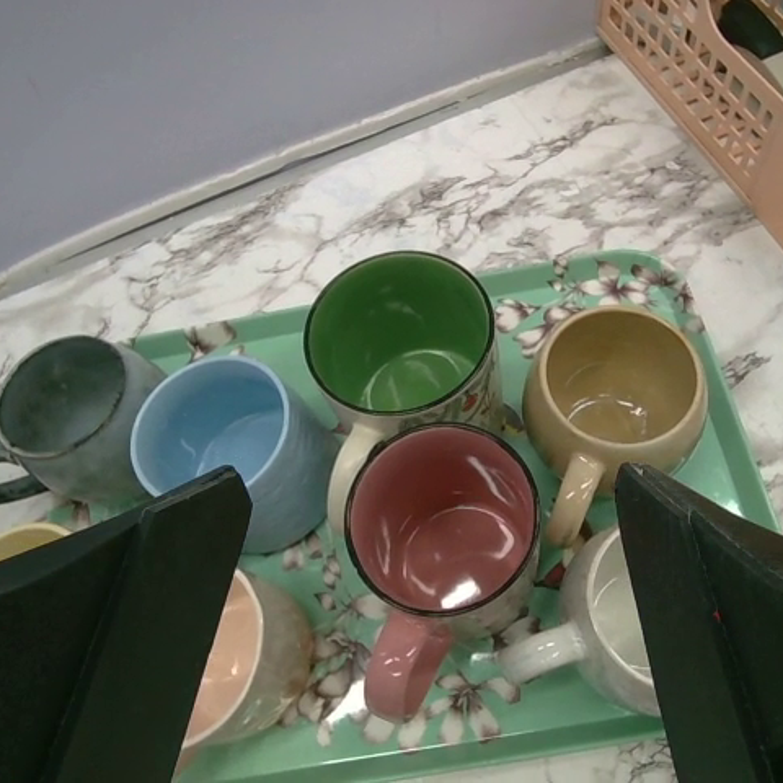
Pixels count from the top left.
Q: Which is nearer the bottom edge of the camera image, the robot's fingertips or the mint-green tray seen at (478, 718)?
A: The mint-green tray seen at (478, 718)
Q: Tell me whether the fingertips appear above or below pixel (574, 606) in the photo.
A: Above
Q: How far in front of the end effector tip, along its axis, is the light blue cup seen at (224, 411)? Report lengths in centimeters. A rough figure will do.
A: 18
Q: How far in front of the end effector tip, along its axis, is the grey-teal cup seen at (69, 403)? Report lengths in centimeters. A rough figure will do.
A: 17
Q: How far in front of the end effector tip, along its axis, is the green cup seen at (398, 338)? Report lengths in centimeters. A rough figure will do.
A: 22
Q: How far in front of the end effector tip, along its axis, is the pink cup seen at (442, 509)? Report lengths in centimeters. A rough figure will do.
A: 12
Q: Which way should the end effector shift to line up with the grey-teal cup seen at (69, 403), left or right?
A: left
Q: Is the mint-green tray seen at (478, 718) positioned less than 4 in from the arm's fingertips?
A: Nope
